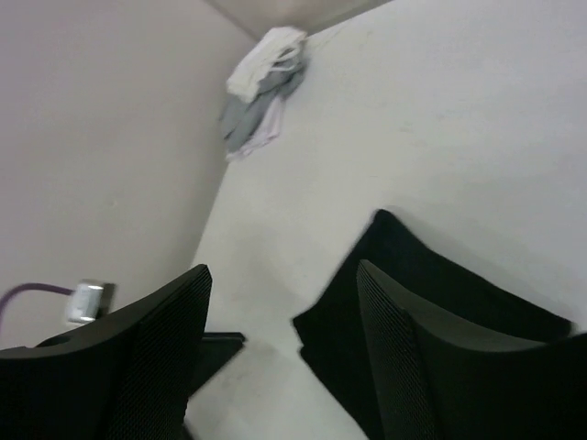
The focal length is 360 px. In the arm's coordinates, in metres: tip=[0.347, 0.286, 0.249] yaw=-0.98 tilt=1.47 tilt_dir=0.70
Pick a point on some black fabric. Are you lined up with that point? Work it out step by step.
Black fabric: pixel (328, 329)
Going straight down, the gripper lands at: (500, 347)
Error right in the image ≈ -0.173 m
Error up in the image ≈ 0.050 m
Image right, in the arm's axes = (cos(yaw), sin(yaw)) = (cos(-0.98), sin(-0.98)) = (0.557, -0.830)
Image up, in the arm's axes = (-sin(yaw), cos(yaw)) = (0.830, 0.557)
Move = error right * image right + error up * image up = -0.173 * (0.557, -0.830) + 0.050 * (0.830, 0.557) = (-0.055, 0.171) m
New position = tip + move = (0.347, 0.286) + (-0.055, 0.171) = (0.292, 0.457) m
Length of the move = sqrt((-0.055)^2 + 0.171^2) = 0.180 m
Lined up (within 0.02 m)? 0.180 >= 0.02, so no
